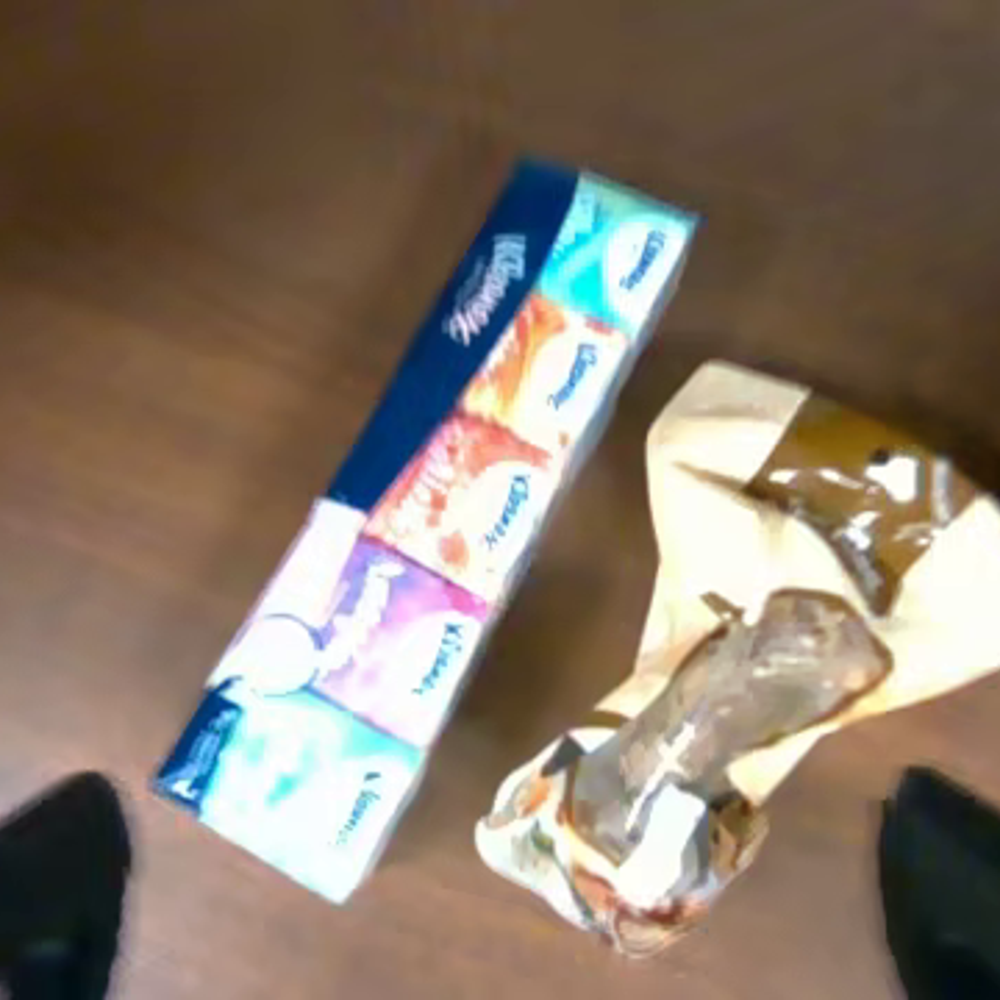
Horizontally in the photo, is the path from the beige snack packet to the multicolour tissue pack to the right or to the left?
Answer:
left
As seen in the frame, should the beige snack packet be carried up or down to reach the multicolour tissue pack?
Answer:
down
